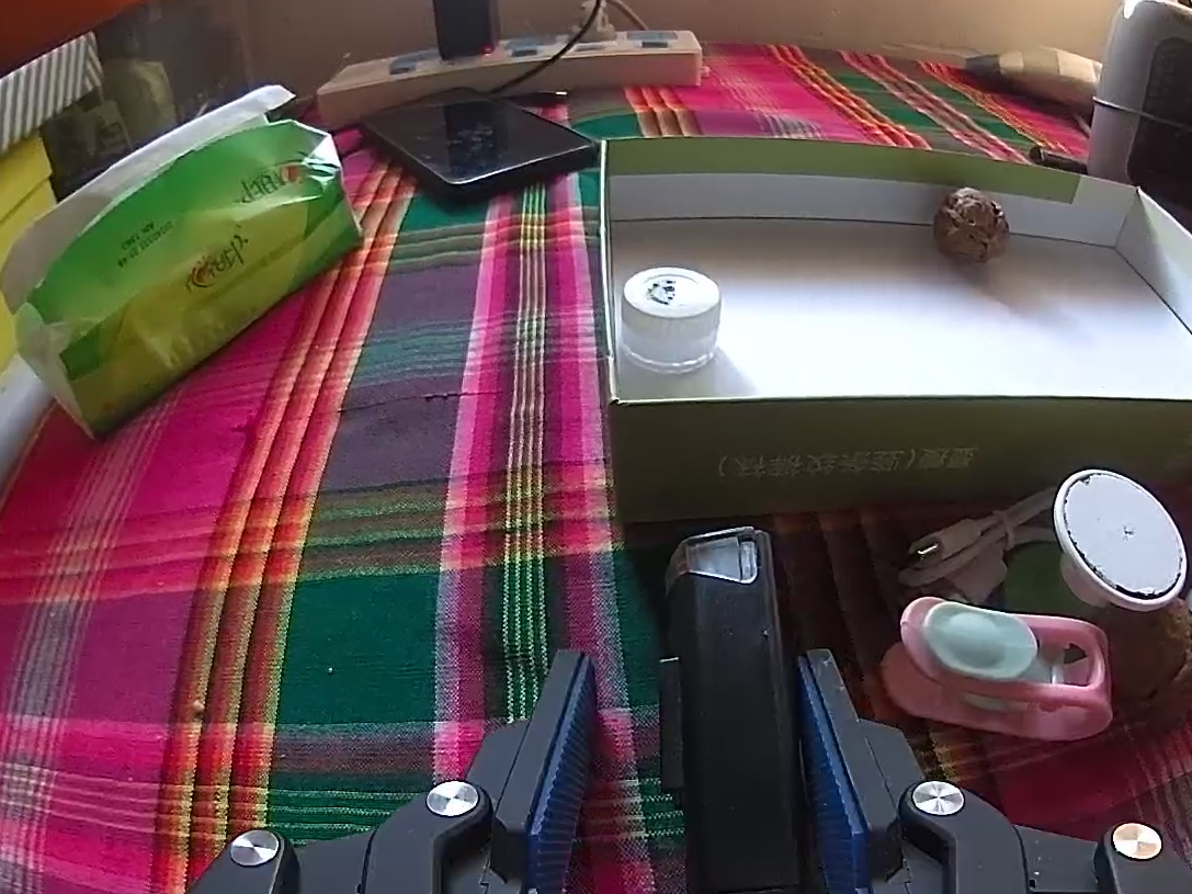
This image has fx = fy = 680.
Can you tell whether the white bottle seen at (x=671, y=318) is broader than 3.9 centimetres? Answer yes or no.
no
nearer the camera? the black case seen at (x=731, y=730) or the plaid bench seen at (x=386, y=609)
Of the plaid bench seen at (x=386, y=609) and the black case seen at (x=731, y=730), the one nearer the lens is the black case.
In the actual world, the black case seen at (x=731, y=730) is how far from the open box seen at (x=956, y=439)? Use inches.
distance from the black case seen at (x=731, y=730) to the open box seen at (x=956, y=439) is roughly 3.1 inches
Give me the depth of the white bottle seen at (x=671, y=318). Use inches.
The white bottle seen at (x=671, y=318) sits 6.6 inches from the camera.
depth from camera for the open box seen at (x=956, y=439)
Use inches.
The open box seen at (x=956, y=439) appears at a camera distance of 5.5 inches.
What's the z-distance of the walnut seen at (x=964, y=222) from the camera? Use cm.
The walnut seen at (x=964, y=222) appears at a camera distance of 21.9 centimetres.
